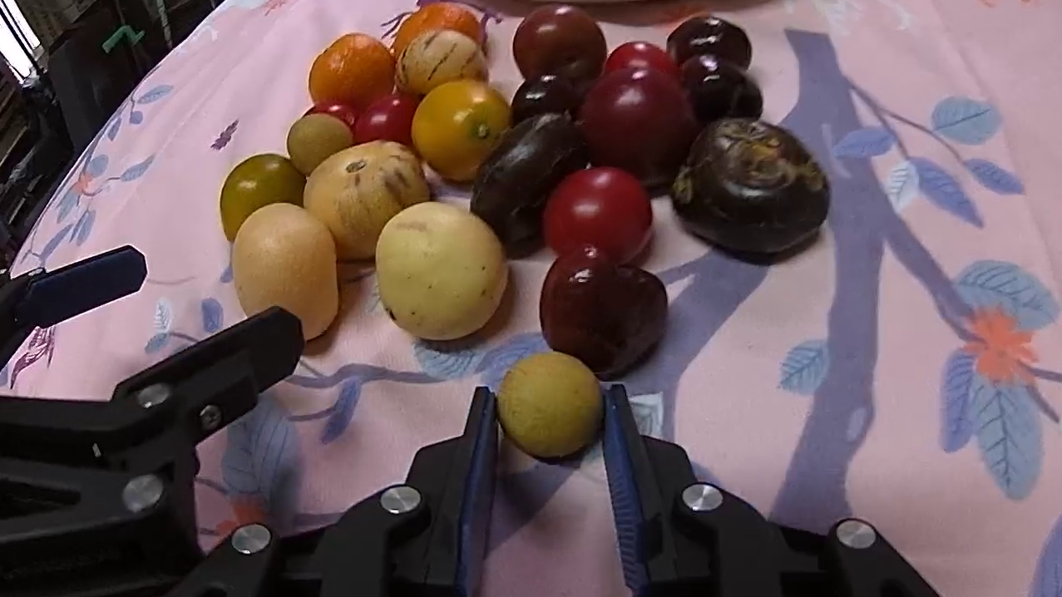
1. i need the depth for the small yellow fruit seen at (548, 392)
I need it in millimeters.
Roughly 109 millimeters.
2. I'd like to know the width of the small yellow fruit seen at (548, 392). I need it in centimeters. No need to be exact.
Just about 2 centimeters.
